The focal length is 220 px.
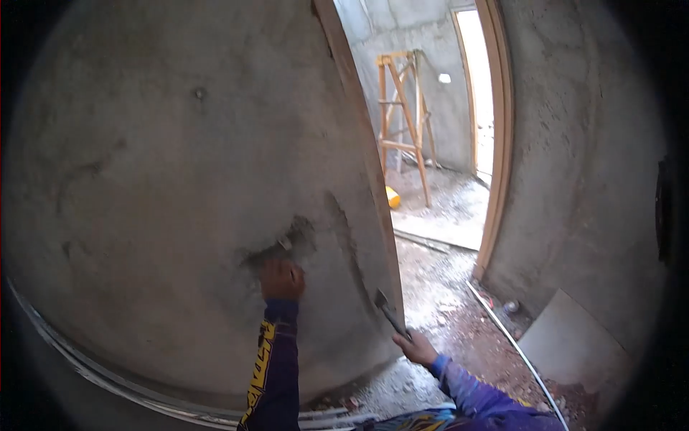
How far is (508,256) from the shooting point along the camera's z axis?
105.7 centimetres

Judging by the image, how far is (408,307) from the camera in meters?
1.506

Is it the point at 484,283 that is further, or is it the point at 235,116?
the point at 484,283

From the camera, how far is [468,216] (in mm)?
1965

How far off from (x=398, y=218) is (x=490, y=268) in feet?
3.858

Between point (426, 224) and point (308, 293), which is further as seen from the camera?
point (426, 224)

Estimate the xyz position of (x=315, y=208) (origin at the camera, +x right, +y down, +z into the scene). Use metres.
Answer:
(-0.045, -0.005, 0.462)

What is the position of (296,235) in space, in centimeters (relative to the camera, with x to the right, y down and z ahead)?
(-9.5, 5.7, 51.5)

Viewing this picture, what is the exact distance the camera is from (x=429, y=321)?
1325mm

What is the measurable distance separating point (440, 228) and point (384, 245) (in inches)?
64.88

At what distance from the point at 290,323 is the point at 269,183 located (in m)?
0.320

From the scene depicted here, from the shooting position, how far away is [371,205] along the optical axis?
0.523m

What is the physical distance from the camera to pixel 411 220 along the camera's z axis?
2222 mm

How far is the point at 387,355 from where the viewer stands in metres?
1.084

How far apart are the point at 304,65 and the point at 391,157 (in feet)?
9.485

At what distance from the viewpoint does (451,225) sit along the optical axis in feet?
6.451

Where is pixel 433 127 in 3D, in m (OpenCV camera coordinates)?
(1.273, -1.091, 2.541)

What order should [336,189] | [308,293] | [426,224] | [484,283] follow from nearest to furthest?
[336,189] → [308,293] → [484,283] → [426,224]

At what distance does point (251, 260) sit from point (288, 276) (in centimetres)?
9.2

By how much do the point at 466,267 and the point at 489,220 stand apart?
0.605 m

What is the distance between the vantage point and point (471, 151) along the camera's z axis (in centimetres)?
221.1

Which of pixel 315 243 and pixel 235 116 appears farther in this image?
pixel 315 243

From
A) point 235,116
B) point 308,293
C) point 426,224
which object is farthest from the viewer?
point 426,224
